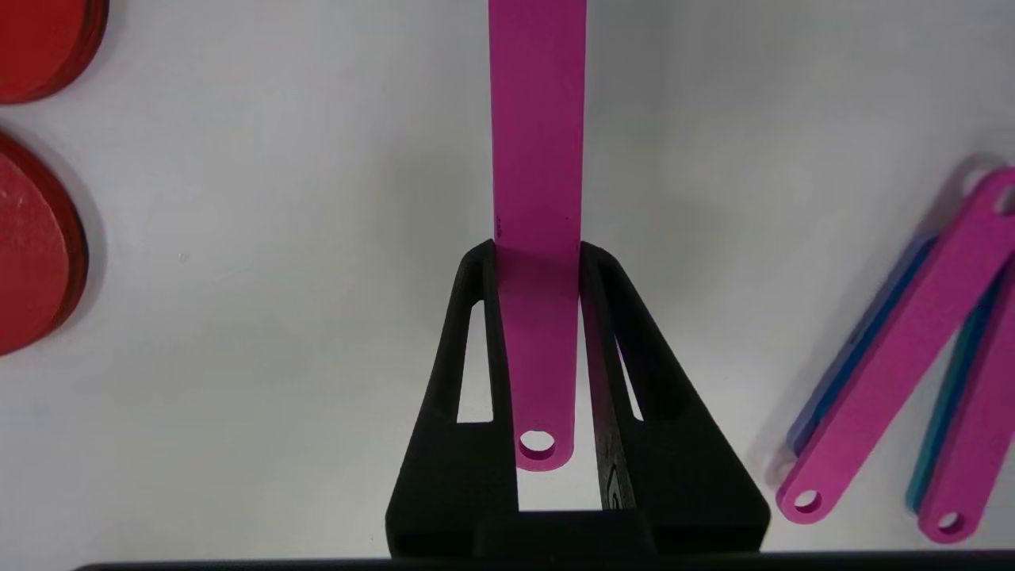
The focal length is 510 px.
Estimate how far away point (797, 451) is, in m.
0.184
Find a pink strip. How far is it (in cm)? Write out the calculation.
Pixel: (537, 199)
Edges: (495, 235), (580, 235)
Apparent size = 580 - 495 = 85 px
True size ~ 1.9 cm
Depth = focal length * true size / apparent size = 510 * 1.9 / 85 = 11.4 cm
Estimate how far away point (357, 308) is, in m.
0.162
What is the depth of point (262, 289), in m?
0.159
